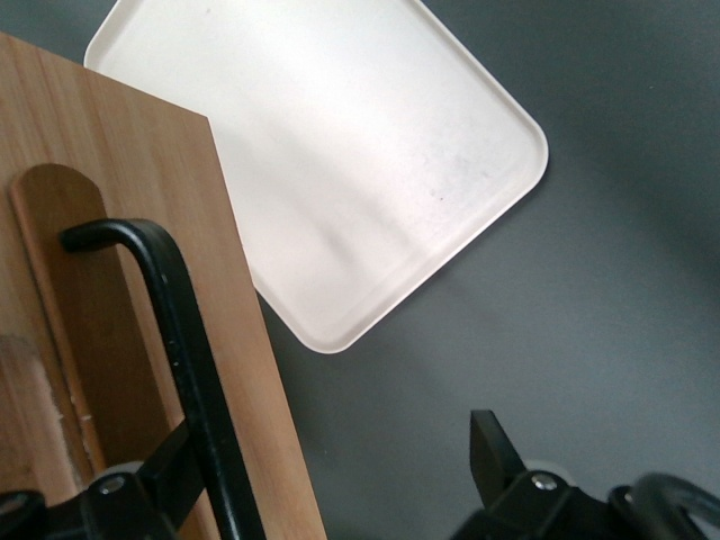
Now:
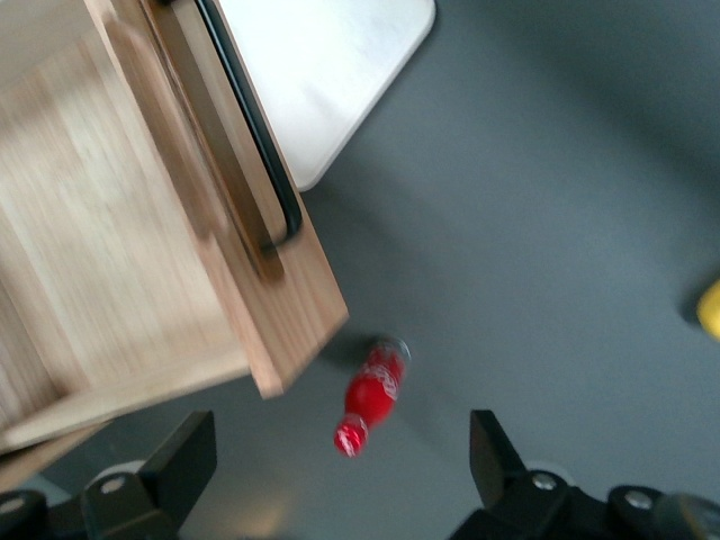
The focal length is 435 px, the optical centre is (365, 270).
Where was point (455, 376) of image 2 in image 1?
out of view
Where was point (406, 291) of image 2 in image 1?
[449, 506]
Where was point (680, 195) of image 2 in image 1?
out of view
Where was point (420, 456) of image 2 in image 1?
out of view
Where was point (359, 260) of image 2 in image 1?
[391, 453]
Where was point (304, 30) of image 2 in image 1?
[363, 156]
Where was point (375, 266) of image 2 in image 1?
[411, 465]
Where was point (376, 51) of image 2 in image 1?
[457, 199]
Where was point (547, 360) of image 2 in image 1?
out of view
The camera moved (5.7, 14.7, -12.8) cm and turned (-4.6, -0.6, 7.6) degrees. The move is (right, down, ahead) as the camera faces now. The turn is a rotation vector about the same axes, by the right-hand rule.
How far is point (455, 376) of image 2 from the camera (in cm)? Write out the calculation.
Match in image 1: out of view, so can't triangulate
Estimated depth ~ 55.2 cm
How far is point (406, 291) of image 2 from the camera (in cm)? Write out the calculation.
Match in image 1: (449, 506)
Lens distortion: small
Corrected for the turn = (449, 506) rotated by (4.6, 0.6, -7.6) degrees = (478, 450)
Parallax in y = 450 - 291 = 159 px
Pixels from centre = 450 - 270 = 180 px
Depth = (focal length * move down - pixels from centre * move ahead) / parallax = (435 * 14.7 - 180 * (-12.8)) / 159 = (6394.5 - (-2304)) / 159 = 8698.5 / 159 = 54.7 cm
